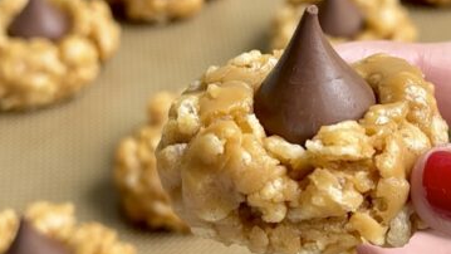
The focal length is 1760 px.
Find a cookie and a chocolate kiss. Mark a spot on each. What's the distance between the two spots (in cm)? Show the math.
Cookie: at (302, 150), depth ≈ 29.4 cm
Chocolate kiss: at (309, 87), depth ≈ 29.3 cm
Offset across the image ≈ 1.1 cm
Depth offset = 29.4 - 29.3 = 0.1 cm
Distance = √(offset across the image² + depth offset²) = √(1.1² + 0.1²) = 1.1 cm
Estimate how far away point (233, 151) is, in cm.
29.1
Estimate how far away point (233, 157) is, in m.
0.29
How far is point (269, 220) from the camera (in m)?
0.29
